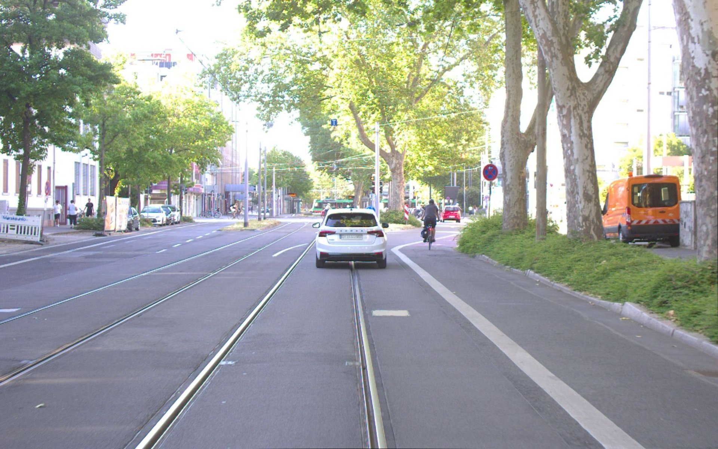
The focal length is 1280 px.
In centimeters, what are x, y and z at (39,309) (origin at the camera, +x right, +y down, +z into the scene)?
(-440, 124, 1782)

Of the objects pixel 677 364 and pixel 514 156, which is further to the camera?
pixel 514 156

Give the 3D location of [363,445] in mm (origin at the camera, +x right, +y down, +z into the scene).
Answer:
(41, 1412, 8090)

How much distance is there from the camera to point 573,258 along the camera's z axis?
2520 centimetres

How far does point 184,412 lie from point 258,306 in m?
9.27

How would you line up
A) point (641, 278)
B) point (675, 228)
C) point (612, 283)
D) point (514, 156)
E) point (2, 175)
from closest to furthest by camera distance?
point (641, 278) → point (612, 283) → point (514, 156) → point (675, 228) → point (2, 175)

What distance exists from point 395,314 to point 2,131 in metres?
40.3

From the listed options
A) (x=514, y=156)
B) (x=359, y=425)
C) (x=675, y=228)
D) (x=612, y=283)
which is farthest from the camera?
(x=675, y=228)

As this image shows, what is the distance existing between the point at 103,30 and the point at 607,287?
3536cm

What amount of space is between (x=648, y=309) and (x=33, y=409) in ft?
33.1

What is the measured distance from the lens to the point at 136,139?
248 feet

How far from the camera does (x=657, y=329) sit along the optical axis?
15.9 metres

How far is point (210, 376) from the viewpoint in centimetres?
1120

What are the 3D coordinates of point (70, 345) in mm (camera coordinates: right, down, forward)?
(-2988, 1306, 13375)

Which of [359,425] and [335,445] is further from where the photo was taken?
[359,425]

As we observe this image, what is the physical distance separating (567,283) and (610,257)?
131 cm

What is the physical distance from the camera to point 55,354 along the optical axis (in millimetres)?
12697

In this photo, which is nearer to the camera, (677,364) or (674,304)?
(677,364)

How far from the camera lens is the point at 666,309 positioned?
1655 cm

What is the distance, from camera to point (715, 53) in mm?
16985

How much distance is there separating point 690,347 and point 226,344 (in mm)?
5108

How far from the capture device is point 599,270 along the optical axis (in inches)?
871

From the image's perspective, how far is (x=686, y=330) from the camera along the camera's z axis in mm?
15105
